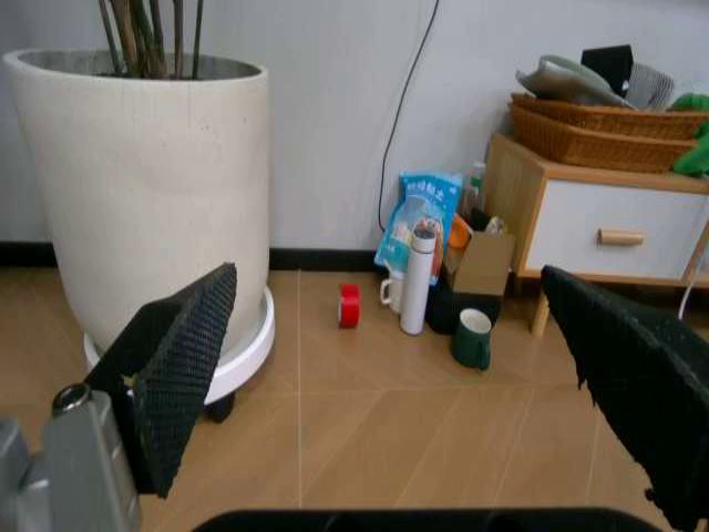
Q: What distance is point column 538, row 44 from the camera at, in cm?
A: Maybe 106.6 cm.
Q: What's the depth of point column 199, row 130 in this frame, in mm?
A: That's 539 mm.
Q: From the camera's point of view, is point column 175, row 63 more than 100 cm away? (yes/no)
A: No.
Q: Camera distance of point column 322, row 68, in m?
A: 1.023 m from the camera.
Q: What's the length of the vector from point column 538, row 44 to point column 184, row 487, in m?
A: ~1.258 m
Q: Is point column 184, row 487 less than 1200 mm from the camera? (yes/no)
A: Yes.
